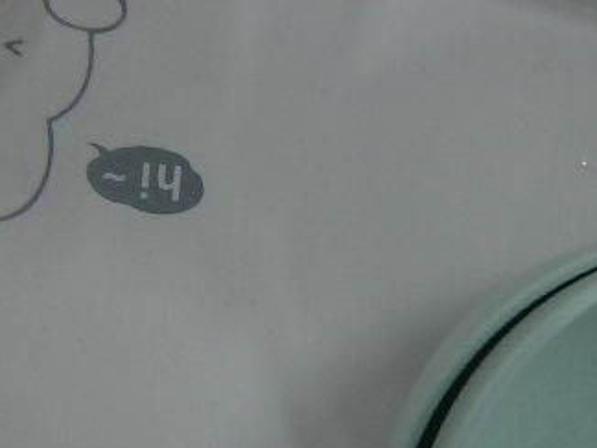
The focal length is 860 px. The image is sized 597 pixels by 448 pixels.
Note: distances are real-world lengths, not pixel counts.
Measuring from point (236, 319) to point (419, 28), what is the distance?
8.7 centimetres

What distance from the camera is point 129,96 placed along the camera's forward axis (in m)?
0.211

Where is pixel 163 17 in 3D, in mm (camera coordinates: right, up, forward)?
(-33, 51, 209)

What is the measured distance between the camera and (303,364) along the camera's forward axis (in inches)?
8.81

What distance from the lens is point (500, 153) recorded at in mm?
220

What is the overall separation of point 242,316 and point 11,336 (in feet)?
0.183

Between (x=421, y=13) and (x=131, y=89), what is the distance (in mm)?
75

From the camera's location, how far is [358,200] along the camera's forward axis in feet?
0.719

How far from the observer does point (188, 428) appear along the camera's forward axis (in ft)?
0.733

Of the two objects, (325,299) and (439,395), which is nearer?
(439,395)

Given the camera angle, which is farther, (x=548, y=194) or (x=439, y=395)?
(x=548, y=194)

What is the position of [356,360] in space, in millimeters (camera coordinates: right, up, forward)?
(15, -35, 225)

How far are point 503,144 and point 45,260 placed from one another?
0.119 meters

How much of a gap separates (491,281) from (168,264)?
3.28 inches

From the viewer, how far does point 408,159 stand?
8.61 inches

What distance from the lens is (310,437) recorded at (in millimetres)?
227

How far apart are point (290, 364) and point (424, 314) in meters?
0.037

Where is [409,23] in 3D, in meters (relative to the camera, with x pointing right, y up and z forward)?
(0.028, 0.051, 0.214)

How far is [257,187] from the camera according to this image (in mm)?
217

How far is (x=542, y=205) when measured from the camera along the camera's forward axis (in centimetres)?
22.3
